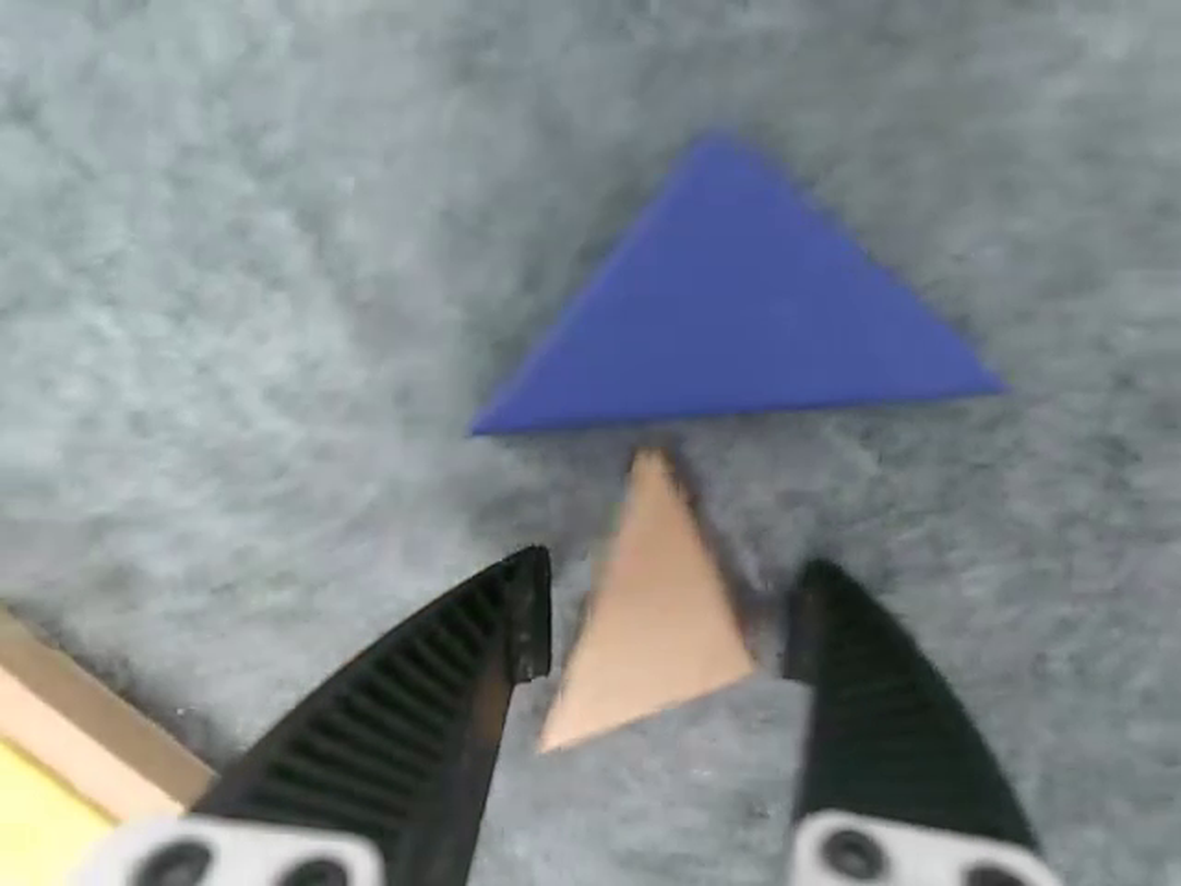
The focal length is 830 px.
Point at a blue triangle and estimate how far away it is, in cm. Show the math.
Location: (735, 303)
Edges: (716, 135), (738, 413)
Size in pixels = √((738 - 716)² + (413 - 135)²) = 279 px
Real size ≈ 3.4 cm
Depth = focal length × real size / size in pixels = 830 × 3.4 / 279 = 10.1 cm
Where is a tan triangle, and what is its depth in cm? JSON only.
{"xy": [661, 645], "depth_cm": 11.7}
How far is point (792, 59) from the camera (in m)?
0.10
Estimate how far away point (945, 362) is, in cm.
10.0
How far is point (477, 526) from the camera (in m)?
0.12
